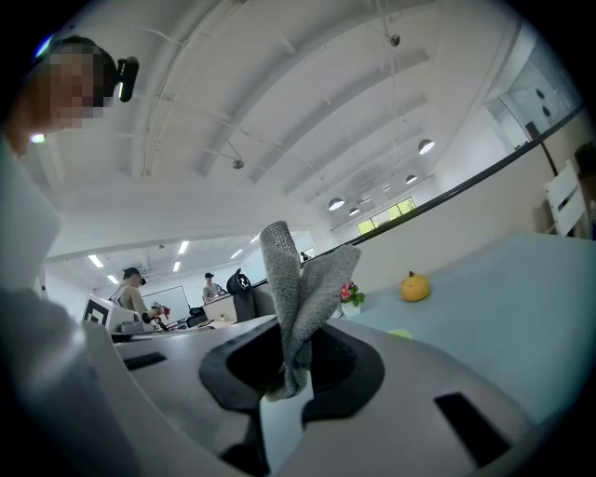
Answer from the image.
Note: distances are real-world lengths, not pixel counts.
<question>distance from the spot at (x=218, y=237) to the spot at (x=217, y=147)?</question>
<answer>around 1.7 m</answer>
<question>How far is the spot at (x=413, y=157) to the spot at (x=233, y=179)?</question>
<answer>around 6.0 m</answer>
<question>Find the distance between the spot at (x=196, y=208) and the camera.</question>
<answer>around 2.2 m</answer>
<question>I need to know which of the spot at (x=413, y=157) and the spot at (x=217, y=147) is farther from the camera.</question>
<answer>the spot at (x=413, y=157)</answer>
